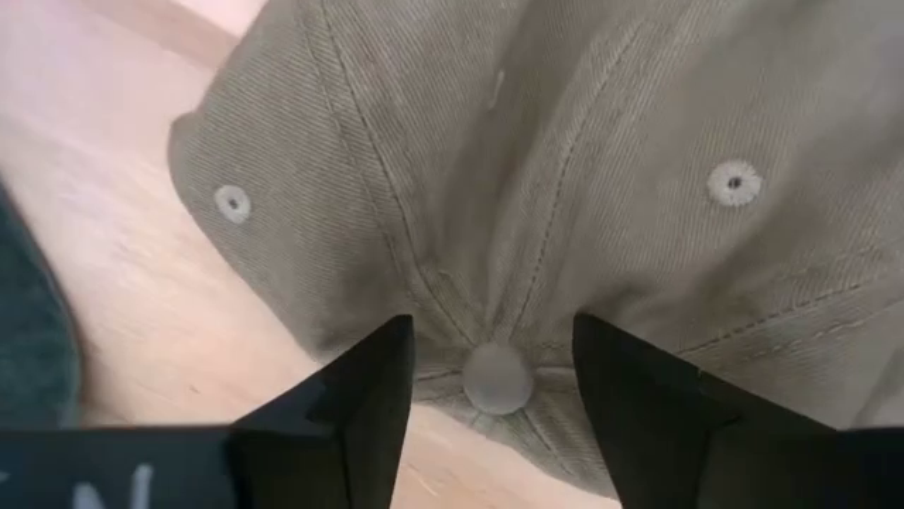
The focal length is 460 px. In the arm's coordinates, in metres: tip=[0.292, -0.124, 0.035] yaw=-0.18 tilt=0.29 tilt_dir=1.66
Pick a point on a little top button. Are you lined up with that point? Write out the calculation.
Little top button: at (495, 378)
Spot straight below the gripper: (498, 335)
Gap right in the picture: about -0.001 m
Gap up in the picture: about -0.011 m
Picture right, in the arm's axes = (cos(yaw), sin(yaw)) = (cos(-0.18), sin(-0.18)) = (0.984, -0.179)
Picture up, in the arm's axes = (-sin(yaw), cos(yaw)) = (0.179, 0.984)
Move = gap right * picture right + gap up * picture up = -0.001 * (0.984, -0.179) + (-0.011) * (0.179, 0.984) = (-0.003, -0.011) m
Goal = tip + move = (0.292, -0.124) + (-0.003, -0.011) = (0.289, -0.135) m
Distance to move = sqrt((-0.003)^2 + (-0.011)^2) = 0.011 m
Lined up (within 0.02 m)? 0.011 < 0.02, so yes
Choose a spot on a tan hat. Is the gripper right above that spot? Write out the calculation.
Tan hat: at (593, 185)
Spot straight below the gripper: (498, 335)
Gap right in the picture: about 0.020 m
Gap up in the picture: about 0.035 m
Picture right, in the arm's axes = (cos(yaw), sin(yaw)) = (cos(-0.18), sin(-0.18)) = (0.984, -0.179)
Picture up, in the arm's axes = (-sin(yaw), cos(yaw)) = (0.179, 0.984)
Move = gap right * picture right + gap up * picture up = 0.020 * (0.984, -0.179) + 0.035 * (0.179, 0.984) = (0.026, 0.031) m
Goal = tip + move = (0.292, -0.124) + (0.026, 0.031) = (0.318, -0.093) m
Distance to move = sqrt(0.026^2 + 0.031^2) = 0.040 m
Lined up (within 0.02 m)? 0.040 >= 0.02, so no
